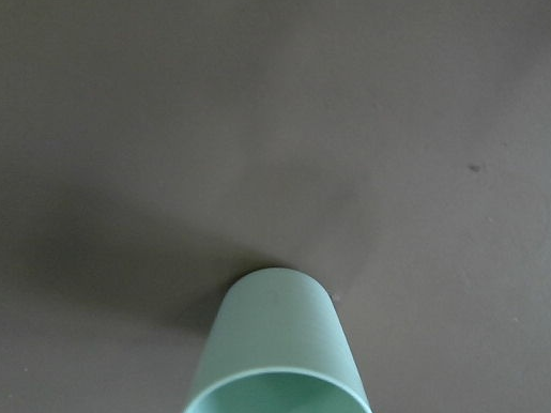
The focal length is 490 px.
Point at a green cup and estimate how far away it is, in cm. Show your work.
Pixel: (279, 363)
Endpoints: (194, 379), (360, 379)
Apparent size = 360 − 194 = 166 px
Physical size ≈ 6.0 cm
Depth = focal length × physical size ÷ apparent size = 490 × 6.0 ÷ 166 = 17.7 cm
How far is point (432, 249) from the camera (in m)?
0.25
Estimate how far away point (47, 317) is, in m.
0.25
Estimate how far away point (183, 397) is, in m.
0.28
